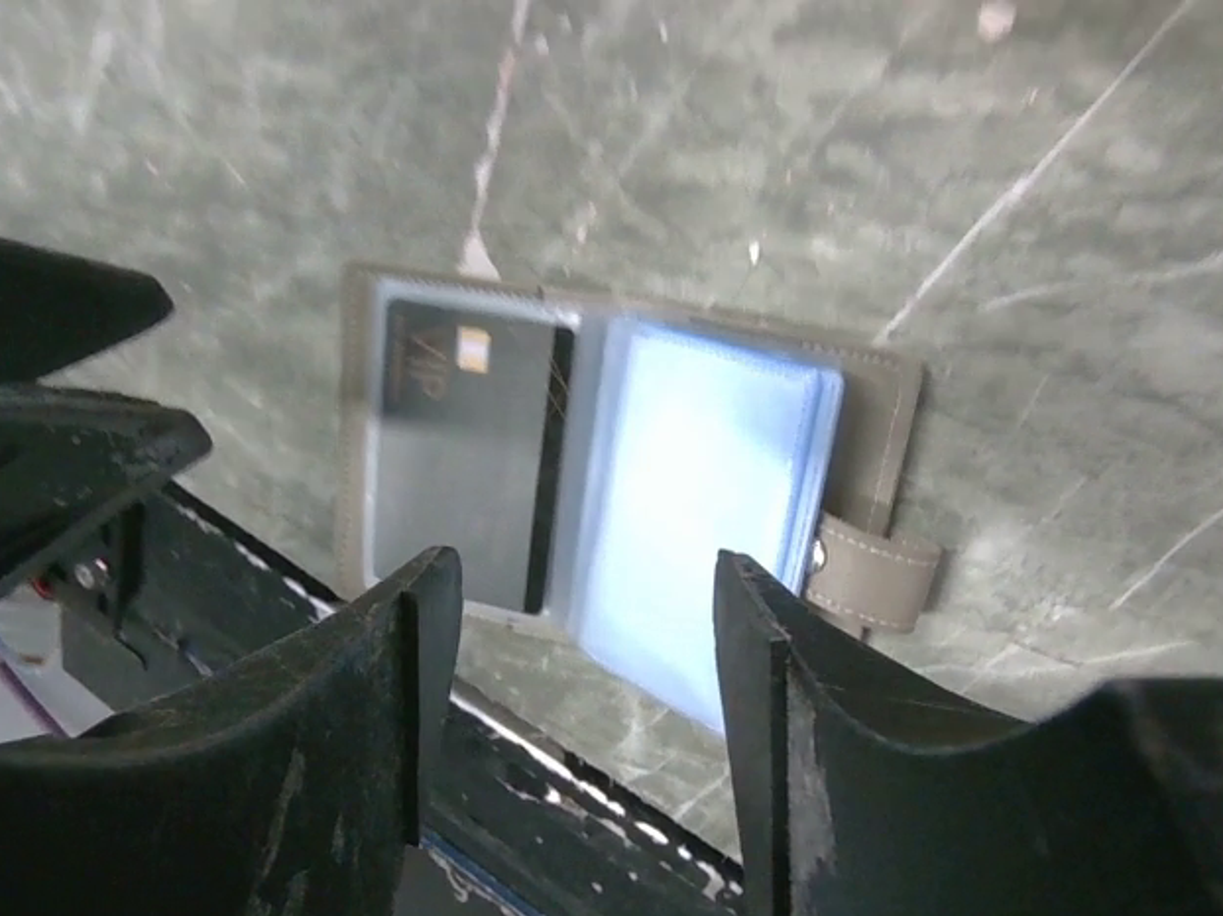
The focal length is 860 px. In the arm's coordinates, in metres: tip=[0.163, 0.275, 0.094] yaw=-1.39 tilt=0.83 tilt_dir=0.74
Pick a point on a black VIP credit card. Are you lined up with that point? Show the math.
Black VIP credit card: at (472, 407)
Spot straight below the gripper: (726, 503)
Offset right in the image ≈ -0.075 m
Offset up in the image ≈ 0.019 m
Image right, in the arm's axes = (cos(yaw), sin(yaw)) = (cos(-1.39), sin(-1.39)) = (0.180, -0.984)
Image up, in the arm's axes = (-sin(yaw), cos(yaw)) = (0.984, 0.180)
Move = offset right × image right + offset up × image up = -0.075 × (0.180, -0.984) + 0.019 × (0.984, 0.180) = (0.005, 0.077) m
New position = tip + move = (0.163, 0.275) + (0.005, 0.077) = (0.168, 0.352) m
Distance to move = √(0.005² + 0.077²) = 0.077 m
Lined up (within 0.02 m)? 0.077 ≥ 0.02, so no
